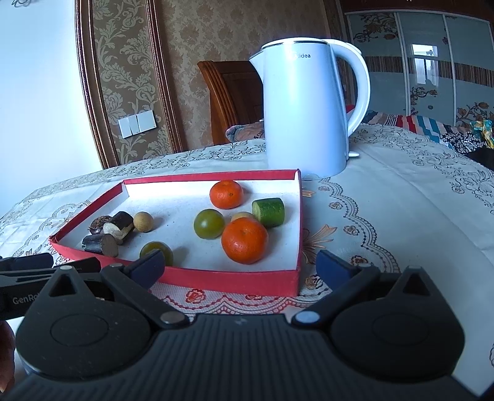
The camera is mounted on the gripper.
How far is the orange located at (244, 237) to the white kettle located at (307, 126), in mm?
228mm.
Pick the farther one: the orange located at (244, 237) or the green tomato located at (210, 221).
The green tomato.
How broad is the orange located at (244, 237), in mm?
42mm.
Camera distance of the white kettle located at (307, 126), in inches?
13.4in.
